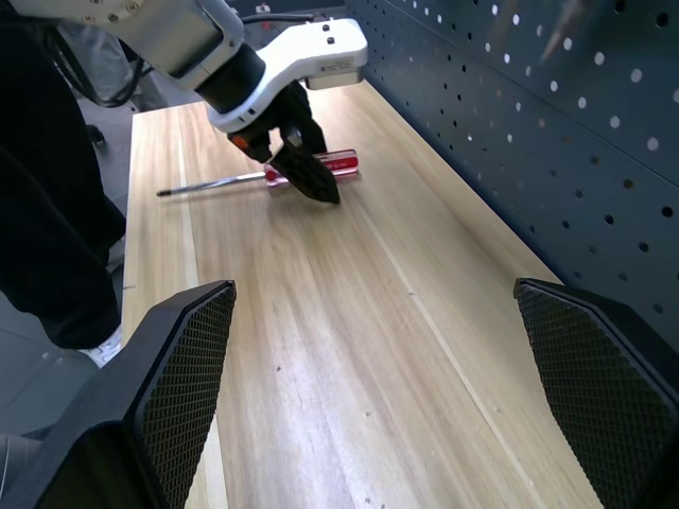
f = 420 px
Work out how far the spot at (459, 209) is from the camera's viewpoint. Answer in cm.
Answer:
35.3 cm
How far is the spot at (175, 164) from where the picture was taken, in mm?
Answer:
430 mm
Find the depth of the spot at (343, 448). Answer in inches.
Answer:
8.9 in
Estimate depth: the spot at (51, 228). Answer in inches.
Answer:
32.5 in
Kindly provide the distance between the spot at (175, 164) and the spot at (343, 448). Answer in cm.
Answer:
32.9 cm
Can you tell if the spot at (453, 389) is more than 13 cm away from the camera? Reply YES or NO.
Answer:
YES
